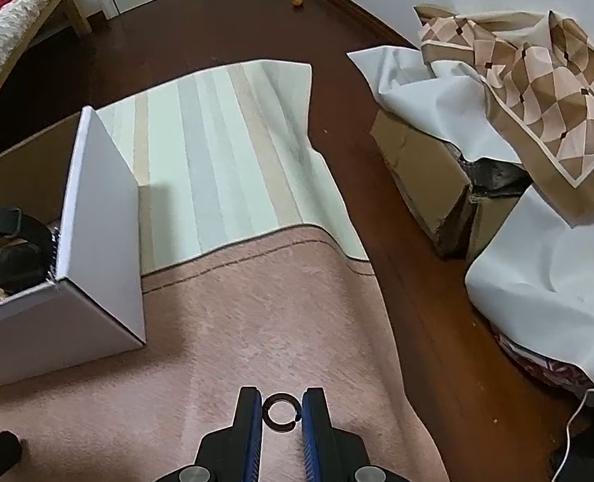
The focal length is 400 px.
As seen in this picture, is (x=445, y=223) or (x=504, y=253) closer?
(x=504, y=253)

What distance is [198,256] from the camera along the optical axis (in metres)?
0.21

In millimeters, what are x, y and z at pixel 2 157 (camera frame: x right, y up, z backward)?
(-176, 59, -188)

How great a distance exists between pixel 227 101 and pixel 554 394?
62.6 centimetres

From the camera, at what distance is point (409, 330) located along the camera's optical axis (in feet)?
2.01

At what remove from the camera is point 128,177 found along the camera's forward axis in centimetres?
22.4

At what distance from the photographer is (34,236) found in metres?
0.20

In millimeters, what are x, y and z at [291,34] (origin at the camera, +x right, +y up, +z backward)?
(-12, 734, -1256)

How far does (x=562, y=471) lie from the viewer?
42.7 centimetres

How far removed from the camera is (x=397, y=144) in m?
0.67

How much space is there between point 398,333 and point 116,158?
20.62 inches

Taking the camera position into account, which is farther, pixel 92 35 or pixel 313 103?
pixel 92 35

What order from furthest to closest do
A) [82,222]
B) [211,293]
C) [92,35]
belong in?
[92,35] → [211,293] → [82,222]

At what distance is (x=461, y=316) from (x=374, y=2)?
3.310ft

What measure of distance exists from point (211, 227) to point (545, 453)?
59.8 centimetres

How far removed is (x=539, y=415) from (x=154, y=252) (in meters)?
0.60

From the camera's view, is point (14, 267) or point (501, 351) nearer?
point (14, 267)

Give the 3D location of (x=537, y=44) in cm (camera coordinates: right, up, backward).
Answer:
(38.7, 33.6, -49.8)

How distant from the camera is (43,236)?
0.21 meters

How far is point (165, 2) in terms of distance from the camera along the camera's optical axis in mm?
1727

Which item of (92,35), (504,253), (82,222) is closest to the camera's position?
(82,222)

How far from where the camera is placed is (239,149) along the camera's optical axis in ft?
0.82
